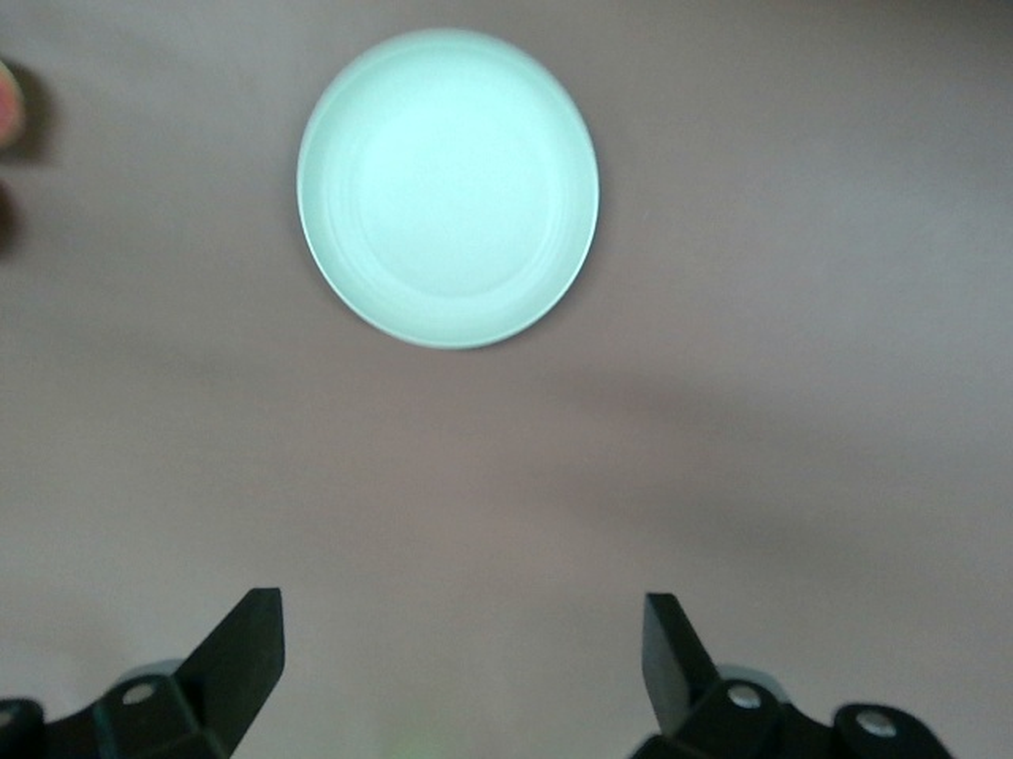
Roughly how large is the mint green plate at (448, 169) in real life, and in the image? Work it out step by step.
Actual size ≈ 23.1 cm
Edges: (447, 30), (447, 347)
Size in the image = 347 - 30 = 317 px
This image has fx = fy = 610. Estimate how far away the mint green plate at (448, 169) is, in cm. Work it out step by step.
Distance from the camera = focal length × actual size / size in the image = 610 × 23.1 / 317 = 44.5 cm
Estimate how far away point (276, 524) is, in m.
0.555
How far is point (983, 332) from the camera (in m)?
0.506
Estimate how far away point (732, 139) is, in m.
0.467
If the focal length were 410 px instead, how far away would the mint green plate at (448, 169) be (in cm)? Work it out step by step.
Distance from the camera = focal length × actual size / size in the image = 410 × 23.1 / 317 = 29.9 cm
